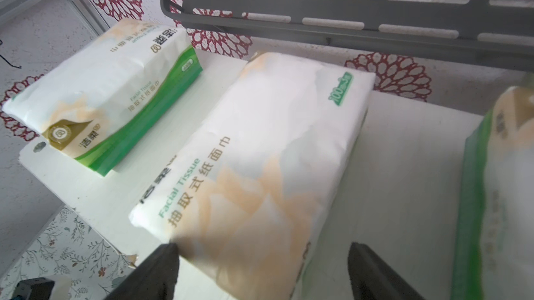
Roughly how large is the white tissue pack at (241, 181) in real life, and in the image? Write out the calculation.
Actual size ≈ 12.7 cm
Edges: (208, 275), (286, 55)
Size in pixels = sqrt((286 - 208)^2 + (275 - 55)^2) = 233 px
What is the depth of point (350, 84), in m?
0.128
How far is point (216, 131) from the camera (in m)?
0.122
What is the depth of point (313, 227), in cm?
9.4
